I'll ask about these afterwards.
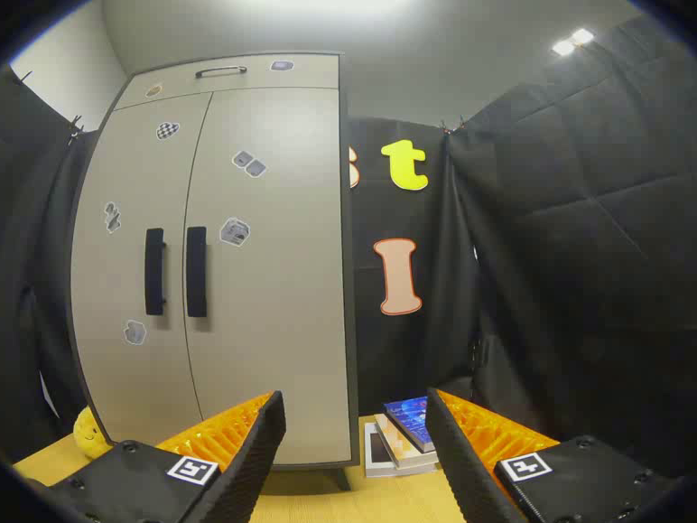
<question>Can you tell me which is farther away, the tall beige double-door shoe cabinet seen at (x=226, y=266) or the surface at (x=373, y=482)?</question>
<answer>The surface at (x=373, y=482).</answer>
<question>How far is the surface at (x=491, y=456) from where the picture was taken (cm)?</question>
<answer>7.1 centimetres.</answer>
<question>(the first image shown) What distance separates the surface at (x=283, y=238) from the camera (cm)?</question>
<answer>43.5 centimetres.</answer>
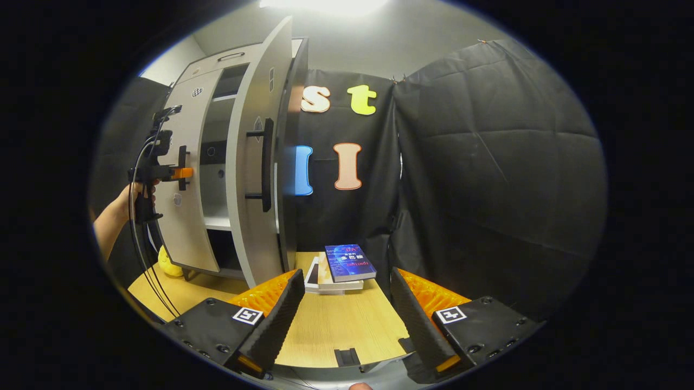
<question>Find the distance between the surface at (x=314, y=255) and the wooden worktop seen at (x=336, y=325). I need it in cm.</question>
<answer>47.4 centimetres.</answer>
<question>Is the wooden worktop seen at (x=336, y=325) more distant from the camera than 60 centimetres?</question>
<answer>Nope.</answer>
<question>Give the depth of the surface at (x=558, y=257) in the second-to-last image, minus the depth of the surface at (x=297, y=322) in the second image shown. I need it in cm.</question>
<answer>29.0 centimetres.</answer>
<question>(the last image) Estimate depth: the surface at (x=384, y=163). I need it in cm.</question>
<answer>105.9 centimetres.</answer>
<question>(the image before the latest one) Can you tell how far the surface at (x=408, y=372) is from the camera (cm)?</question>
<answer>111.8 centimetres.</answer>
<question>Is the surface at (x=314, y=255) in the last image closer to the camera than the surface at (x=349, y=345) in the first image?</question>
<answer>Nope.</answer>
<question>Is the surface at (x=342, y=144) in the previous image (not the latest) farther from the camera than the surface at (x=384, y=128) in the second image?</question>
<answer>Nope.</answer>
